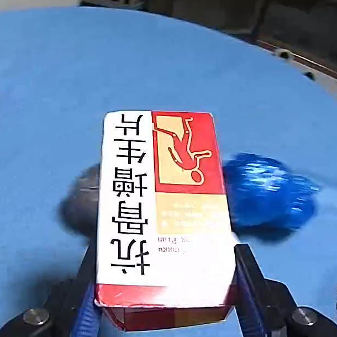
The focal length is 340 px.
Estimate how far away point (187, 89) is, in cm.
48.4
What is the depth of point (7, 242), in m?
0.252
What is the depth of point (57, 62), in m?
0.479
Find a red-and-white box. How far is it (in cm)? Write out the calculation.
Location: (163, 206)
Opposite edges: (98, 208), (228, 211)
Apparent size = √((228 - 98)² + (211 - 208)²) = 130 px
True size ≈ 4.5 cm
Distance from the camera = focal length × true size / apparent size = 340 × 4.5 / 130 = 11.8 cm
